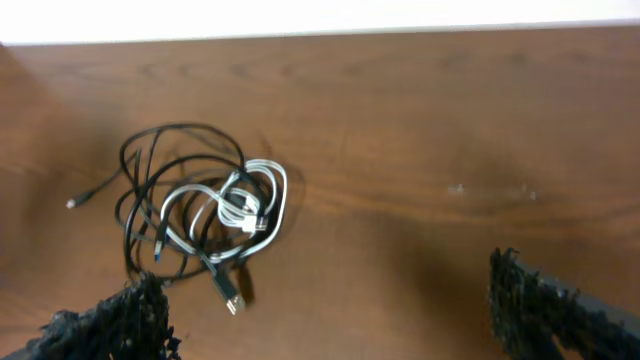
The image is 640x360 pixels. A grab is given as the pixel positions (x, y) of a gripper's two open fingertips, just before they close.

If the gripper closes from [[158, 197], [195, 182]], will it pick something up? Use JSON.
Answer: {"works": false, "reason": "slips"}

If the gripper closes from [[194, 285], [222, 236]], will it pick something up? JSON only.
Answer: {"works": true}

